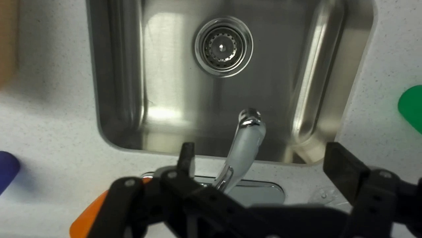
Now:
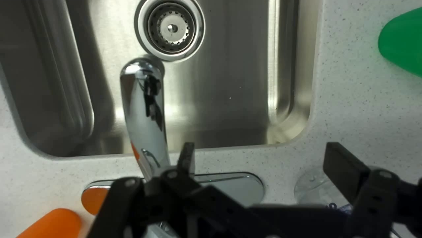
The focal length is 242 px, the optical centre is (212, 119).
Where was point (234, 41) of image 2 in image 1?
[274, 68]
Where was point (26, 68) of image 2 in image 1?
[106, 70]
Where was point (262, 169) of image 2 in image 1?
[286, 182]
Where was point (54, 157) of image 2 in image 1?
[121, 148]
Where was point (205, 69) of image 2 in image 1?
[244, 86]
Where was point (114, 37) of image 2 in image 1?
[173, 48]
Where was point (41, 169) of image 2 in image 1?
[108, 156]
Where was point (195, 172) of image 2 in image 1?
[233, 176]
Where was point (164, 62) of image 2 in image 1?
[209, 76]
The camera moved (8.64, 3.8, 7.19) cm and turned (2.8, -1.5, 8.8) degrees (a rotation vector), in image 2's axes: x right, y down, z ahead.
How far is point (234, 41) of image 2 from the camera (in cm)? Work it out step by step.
Same point in image 1: (274, 68)
Lens distortion: small
With the camera's turn undone = (274, 68) rotated by (-2.8, 1.5, -8.8) degrees = (272, 71)
Shift in x = 272 − 234 = 38 px
Pixels from centre = 272 − 212 = 60 px
Depth = (focal length × move right − pixels from centre × move ahead) / shift = (242 × 8.64 − 60 × 7.19) / 38 = (2090.88 − 431.4) / 38 = 1659.48 / 38 = 43.7 cm
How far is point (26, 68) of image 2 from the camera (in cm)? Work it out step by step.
Same point in image 1: (106, 70)
Lens distortion: small
With the camera's turn undone = (106, 70) rotated by (-2.8, 1.5, -8.8) degrees = (109, 99)
Shift in x = 109 − 26 = 83 px
Pixels from centre = 109 − 212 = -103 px
Depth = (focal length × move right − pixels from centre × move ahead) / shift = (242 × 8.64 − (-103) × 7.19) / 83 = (2090.88 − (-740.57)) / 83 = 2831.45 / 83 = 34.1 cm
